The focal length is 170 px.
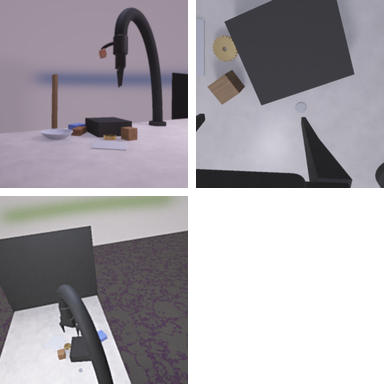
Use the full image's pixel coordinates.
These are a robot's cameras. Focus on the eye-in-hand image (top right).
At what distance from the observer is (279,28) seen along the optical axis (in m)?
0.240

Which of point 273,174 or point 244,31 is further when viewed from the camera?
point 244,31

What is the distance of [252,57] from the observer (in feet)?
0.830

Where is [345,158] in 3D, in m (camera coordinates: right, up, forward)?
(0.126, -0.146, 0.385)

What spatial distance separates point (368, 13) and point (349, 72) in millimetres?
111

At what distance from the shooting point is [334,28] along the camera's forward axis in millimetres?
242

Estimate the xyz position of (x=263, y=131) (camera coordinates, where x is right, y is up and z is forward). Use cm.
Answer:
(-5.9, -8.3, 36.2)

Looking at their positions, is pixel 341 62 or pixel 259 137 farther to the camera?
pixel 259 137

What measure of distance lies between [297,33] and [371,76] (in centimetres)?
17.2

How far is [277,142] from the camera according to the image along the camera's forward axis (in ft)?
1.218

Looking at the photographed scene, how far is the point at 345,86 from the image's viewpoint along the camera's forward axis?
329 mm

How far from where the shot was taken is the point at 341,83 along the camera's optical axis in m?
0.327

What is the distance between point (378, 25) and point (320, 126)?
0.214 m

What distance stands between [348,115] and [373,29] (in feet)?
0.547

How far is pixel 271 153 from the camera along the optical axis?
38.1 cm

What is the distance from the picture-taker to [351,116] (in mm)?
351

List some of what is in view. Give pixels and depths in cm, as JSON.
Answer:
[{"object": "coin", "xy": [300, 107], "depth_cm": 34.1}, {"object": "gear", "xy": [221, 49], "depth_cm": 28.9}, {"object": "box", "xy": [291, 46], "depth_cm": 24.9}, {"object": "cube", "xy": [226, 87], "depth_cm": 28.5}]
